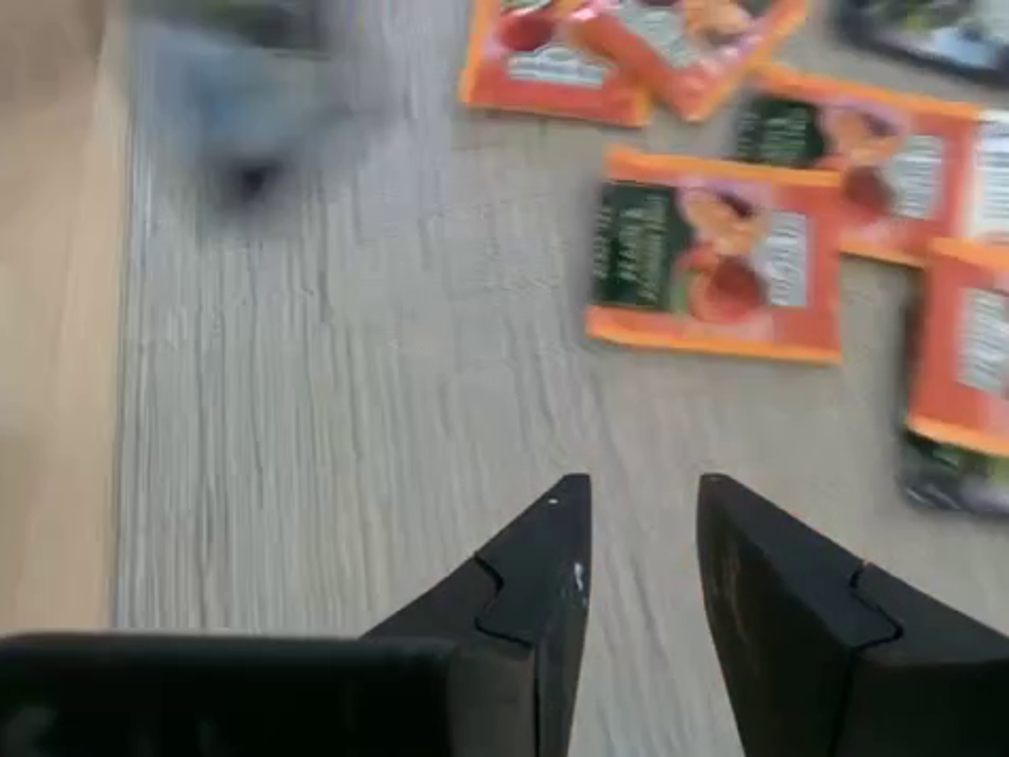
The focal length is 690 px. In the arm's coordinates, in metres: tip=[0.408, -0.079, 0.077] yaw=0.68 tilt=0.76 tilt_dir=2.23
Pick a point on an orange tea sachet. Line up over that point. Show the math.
Orange tea sachet: pixel (717, 261)
Going straight down, the gripper lands at: (608, 576)
Gap right in the picture ~ 0.033 m
Gap up in the picture ~ 0.089 m
Picture right, in the arm's axes = (cos(yaw), sin(yaw)) = (cos(0.68), sin(0.68)) = (0.778, 0.629)
Picture up, in the arm's axes = (-sin(yaw), cos(yaw)) = (-0.629, 0.778)
Move = gap right * picture right + gap up * picture up = 0.033 * (0.778, 0.629) + 0.089 * (-0.629, 0.778) = (-0.030, 0.090) m
Target = tip + move = (0.408, -0.079) + (-0.030, 0.090) = (0.378, 0.011) m
Length of the move = sqrt((-0.030)**2 + 0.090**2) = 0.095 m
Lined up already (within 0.02 m)? 0.095 >= 0.02, so no
